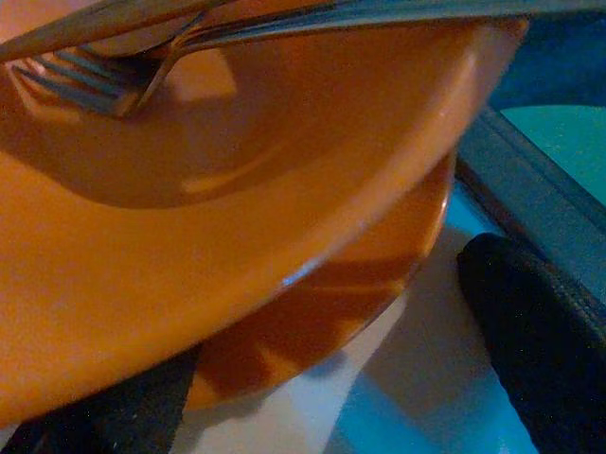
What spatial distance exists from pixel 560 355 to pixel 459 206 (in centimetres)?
5.8

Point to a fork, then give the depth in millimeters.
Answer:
[96, 79], 116 millimeters

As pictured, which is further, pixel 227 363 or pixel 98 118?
pixel 98 118

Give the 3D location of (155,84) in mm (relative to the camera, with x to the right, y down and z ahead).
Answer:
(-45, -43, 115)

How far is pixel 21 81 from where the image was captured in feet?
0.376

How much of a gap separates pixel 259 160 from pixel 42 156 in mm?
60

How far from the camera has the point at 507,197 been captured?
11.6 cm

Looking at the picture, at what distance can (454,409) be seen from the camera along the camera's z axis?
0.090 m

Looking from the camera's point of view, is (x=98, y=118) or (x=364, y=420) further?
(x=98, y=118)

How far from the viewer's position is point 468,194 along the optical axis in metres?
0.118

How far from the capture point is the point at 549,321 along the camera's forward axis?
6.8 centimetres

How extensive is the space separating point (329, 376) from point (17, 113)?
113 mm

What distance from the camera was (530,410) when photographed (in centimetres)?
7.1

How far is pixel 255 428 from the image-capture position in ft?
0.288

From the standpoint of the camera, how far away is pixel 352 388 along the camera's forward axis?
0.304ft

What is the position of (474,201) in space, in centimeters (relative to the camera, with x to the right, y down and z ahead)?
(5.2, -0.8, 11.7)
